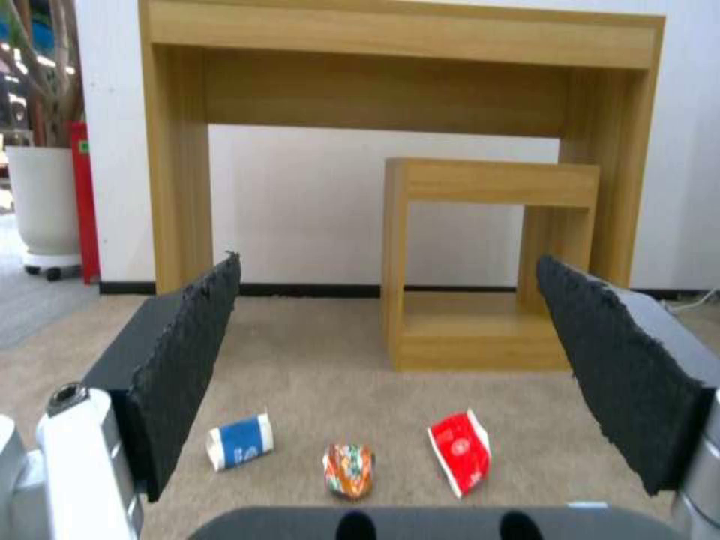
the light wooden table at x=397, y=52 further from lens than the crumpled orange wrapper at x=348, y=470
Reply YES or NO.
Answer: YES.
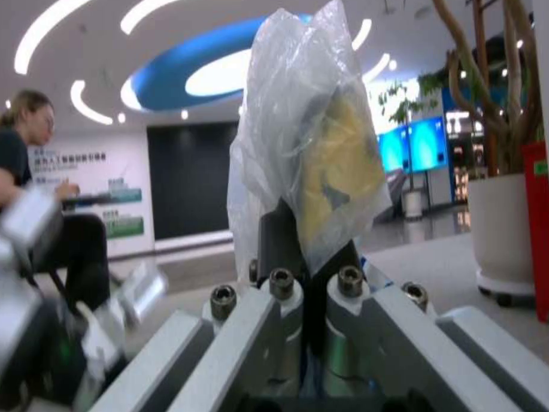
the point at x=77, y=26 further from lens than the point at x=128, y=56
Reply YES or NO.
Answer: NO.
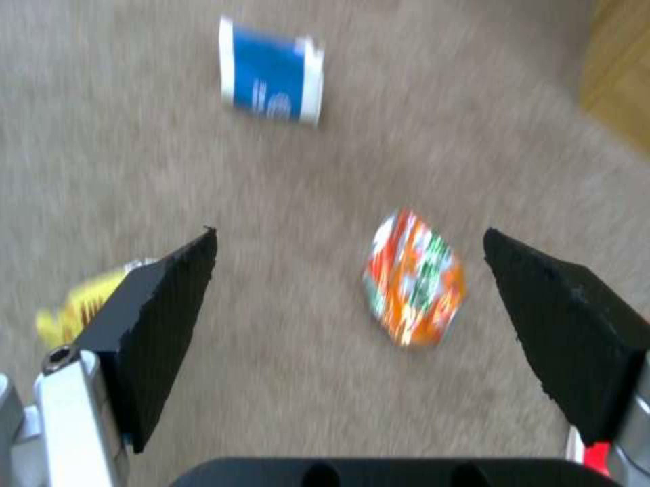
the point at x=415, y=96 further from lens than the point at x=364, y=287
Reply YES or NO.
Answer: YES.
